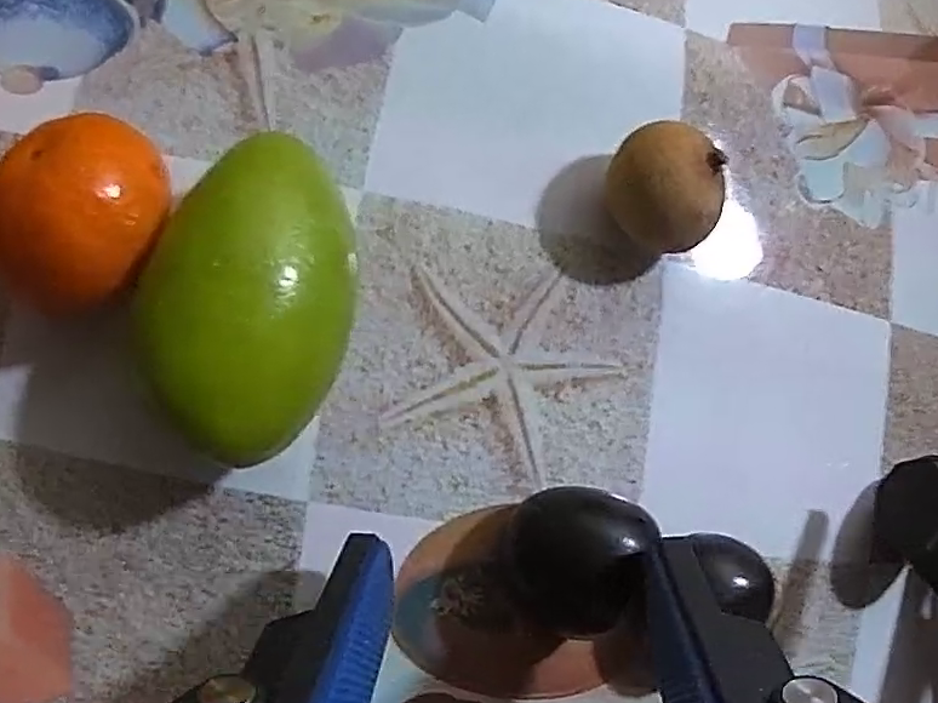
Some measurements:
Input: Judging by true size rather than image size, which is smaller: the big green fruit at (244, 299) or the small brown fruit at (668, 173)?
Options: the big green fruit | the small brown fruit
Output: the small brown fruit
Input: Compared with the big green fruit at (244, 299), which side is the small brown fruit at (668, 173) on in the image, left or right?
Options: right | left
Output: right
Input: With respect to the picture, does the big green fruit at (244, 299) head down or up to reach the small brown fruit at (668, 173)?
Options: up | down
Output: up
